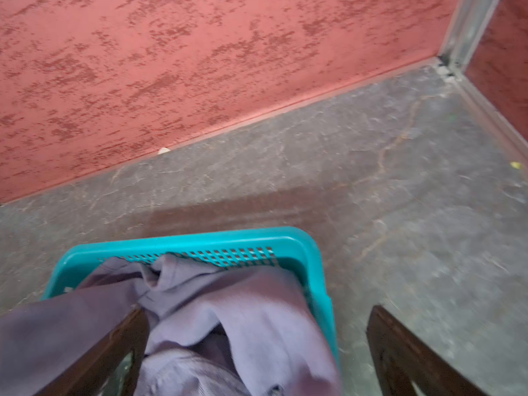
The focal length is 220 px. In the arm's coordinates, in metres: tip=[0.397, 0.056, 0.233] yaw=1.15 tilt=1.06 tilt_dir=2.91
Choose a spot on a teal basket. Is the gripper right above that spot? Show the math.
Teal basket: pixel (281, 247)
Spot straight below the gripper: (298, 335)
Error right in the picture ≈ -0.014 m
Error up in the picture ≈ 0.079 m
Picture right, in the arm's axes = (cos(yaw), sin(yaw)) = (cos(1.15), sin(1.15)) = (0.408, 0.913)
Picture up, in the arm's axes = (-sin(yaw), cos(yaw)) = (-0.913, 0.408)
Move = error right * picture right + error up * picture up = -0.014 * (0.408, 0.913) + 0.079 * (-0.913, 0.408) = (-0.078, 0.019) m
Target = tip + move = (0.397, 0.056) + (-0.078, 0.019) = (0.319, 0.075) m
Distance to move = sqrt((-0.078)^2 + 0.019^2) = 0.080 m
Lined up (within 0.02 m)? 0.080 >= 0.02, so no
